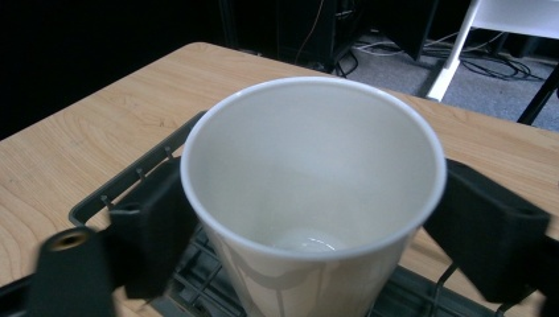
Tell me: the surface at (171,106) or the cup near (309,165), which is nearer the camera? cup near (309,165)
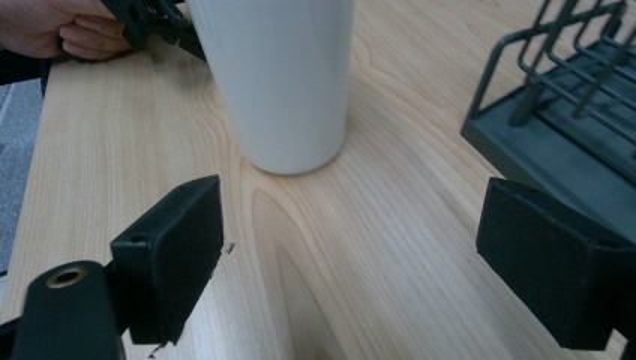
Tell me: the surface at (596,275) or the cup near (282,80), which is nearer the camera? surface at (596,275)
